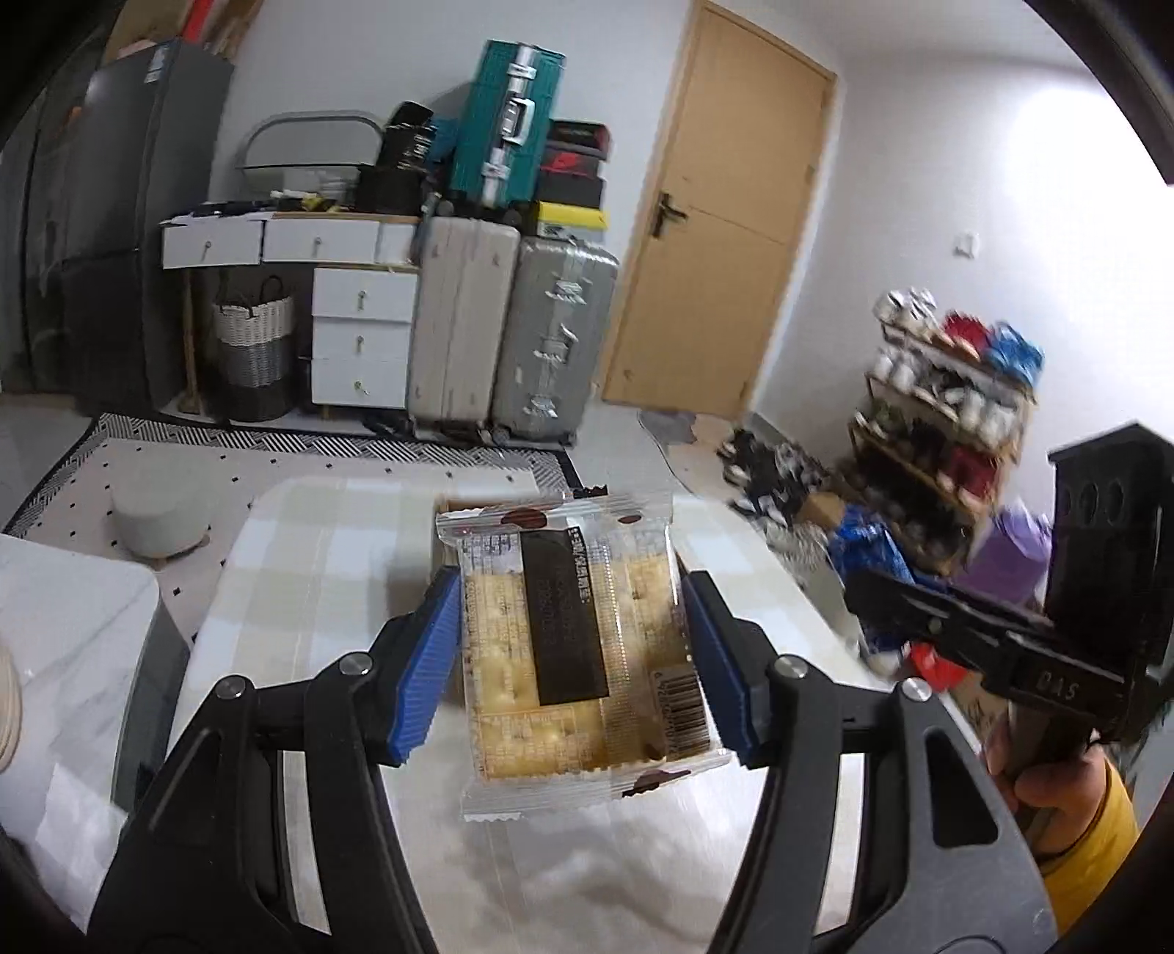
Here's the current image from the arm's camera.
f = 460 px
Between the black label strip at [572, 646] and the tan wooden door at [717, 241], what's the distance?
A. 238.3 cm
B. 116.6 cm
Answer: A
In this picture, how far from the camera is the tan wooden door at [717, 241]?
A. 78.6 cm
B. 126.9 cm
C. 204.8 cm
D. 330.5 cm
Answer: C
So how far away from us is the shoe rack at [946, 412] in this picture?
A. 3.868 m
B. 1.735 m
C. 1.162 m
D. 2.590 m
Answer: C
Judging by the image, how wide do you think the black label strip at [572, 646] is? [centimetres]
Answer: 1.8 cm
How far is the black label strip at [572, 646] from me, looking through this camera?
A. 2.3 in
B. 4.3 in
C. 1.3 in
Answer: B
